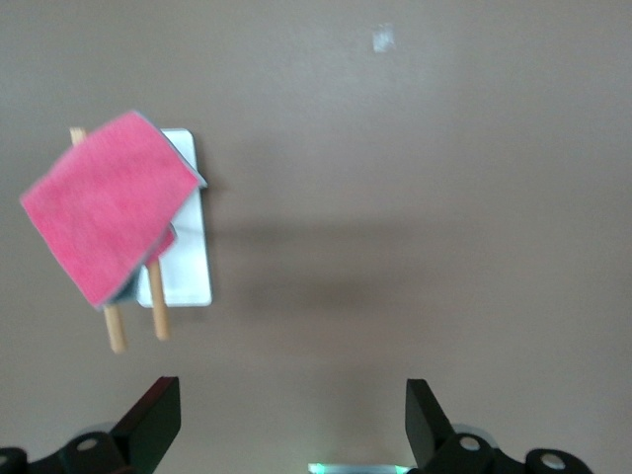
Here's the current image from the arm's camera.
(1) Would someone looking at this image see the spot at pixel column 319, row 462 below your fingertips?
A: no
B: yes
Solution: B
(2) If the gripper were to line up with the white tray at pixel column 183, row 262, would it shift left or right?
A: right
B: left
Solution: B
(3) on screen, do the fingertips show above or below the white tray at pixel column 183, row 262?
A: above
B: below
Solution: B
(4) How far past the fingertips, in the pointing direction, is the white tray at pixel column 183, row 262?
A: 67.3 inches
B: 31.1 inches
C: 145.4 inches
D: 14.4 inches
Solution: D
